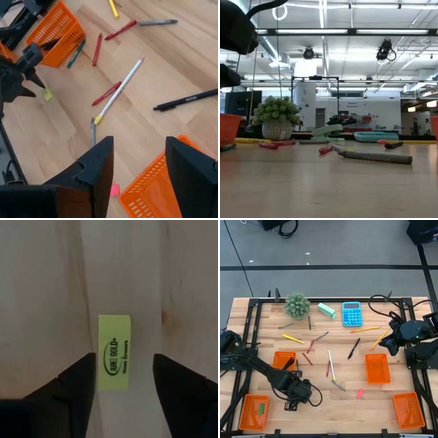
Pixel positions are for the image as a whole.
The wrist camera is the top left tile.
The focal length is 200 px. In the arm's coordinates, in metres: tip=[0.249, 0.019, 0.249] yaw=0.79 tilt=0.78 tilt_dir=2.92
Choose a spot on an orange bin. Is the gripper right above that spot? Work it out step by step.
Orange bin: at (152, 181)
Spot straight below the gripper: (201, 159)
Gap right in the image ≈ -0.086 m
Gap up in the image ≈ -0.037 m
Image right, in the arm's axes = (cos(yaw), sin(yaw)) = (cos(0.79), sin(0.79)) = (0.704, 0.710)
Image up, in the arm's axes = (-sin(yaw), cos(yaw)) = (-0.710, 0.704)
Move = gap right * image right + gap up * image up = -0.086 * (0.704, 0.710) + (-0.037) * (-0.710, 0.704) = (-0.034, -0.087) m
New position = tip + move = (0.249, 0.019) + (-0.034, -0.087) = (0.215, -0.068) m
Length of the move = sqrt((-0.034)^2 + (-0.087)^2) = 0.093 m
Lined up (within 0.02 m)? 0.093 >= 0.02, so no
